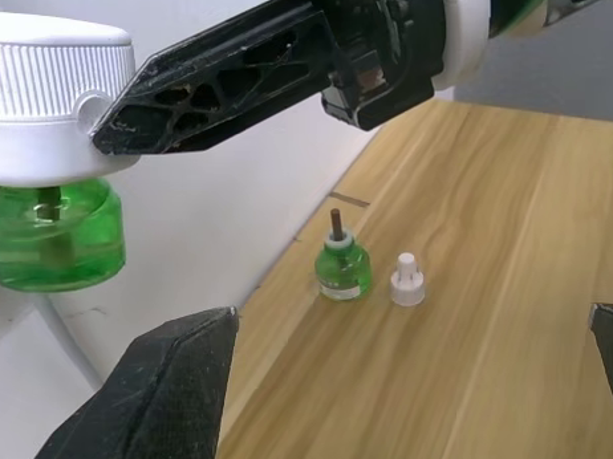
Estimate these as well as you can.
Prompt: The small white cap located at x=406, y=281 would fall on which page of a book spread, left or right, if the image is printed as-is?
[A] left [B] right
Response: [B] right

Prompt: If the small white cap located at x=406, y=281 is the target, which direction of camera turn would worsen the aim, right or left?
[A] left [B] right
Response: [A] left

